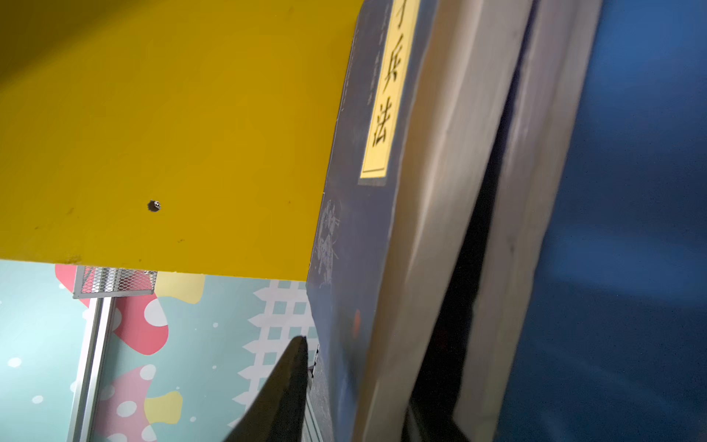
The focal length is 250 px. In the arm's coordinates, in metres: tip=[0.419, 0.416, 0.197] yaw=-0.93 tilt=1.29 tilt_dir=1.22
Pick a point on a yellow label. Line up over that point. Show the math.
Yellow label: at (389, 91)
Spot straight below the gripper: (349, 355)
Error right in the picture: about 0.048 m
Error up in the picture: about 0.081 m
Picture right, in the arm's axes = (cos(yaw), sin(yaw)) = (cos(-0.93), sin(-0.93)) = (0.598, -0.802)
Picture up, in the arm's axes = (-sin(yaw), cos(yaw)) = (0.802, 0.598)
Move = error right * picture right + error up * picture up = 0.048 * (0.598, -0.802) + 0.081 * (0.802, 0.598) = (0.094, 0.010) m
Target = tip + move = (0.419, 0.416) + (0.094, 0.010) = (0.513, 0.426) m
Length of the move = sqrt(0.094^2 + 0.010^2) = 0.095 m
Lined up before moving (within 0.02 m)? 0.095 >= 0.02, so no
